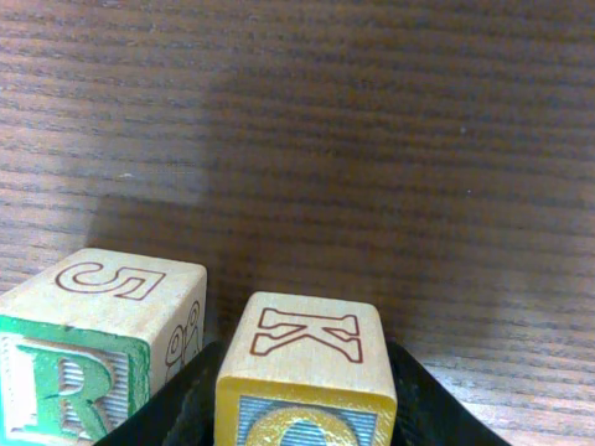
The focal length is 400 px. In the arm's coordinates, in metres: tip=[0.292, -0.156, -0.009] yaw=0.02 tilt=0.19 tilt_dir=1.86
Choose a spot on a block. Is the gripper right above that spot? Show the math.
Block: at (305, 389)
Where the gripper would land: (295, 360)
Gap right in the image ≈ 0.003 m
Gap up in the image ≈ 0.015 m, ignoring height (the point only appears below the landing spot because of the viewpoint)
Image right, in the arm's axes = (cos(yaw), sin(yaw)) = (cos(0.02), sin(0.02)) = (1.000, 0.020)
Image up, in the arm's axes = (-sin(yaw), cos(yaw)) = (-0.020, 1.000)
Move = gap right × image right + gap up × image up = 0.003 × (1.000, 0.020) + 0.015 × (-0.020, 1.000) = (0.003, 0.015) m
New position = tip + move = (0.292, -0.156) + (0.003, 0.015) = (0.295, -0.141) m
Distance to move = √(0.003² + 0.015²) = 0.015 m
Lined up (within 0.02 m)? 0.015 < 0.02, so yes
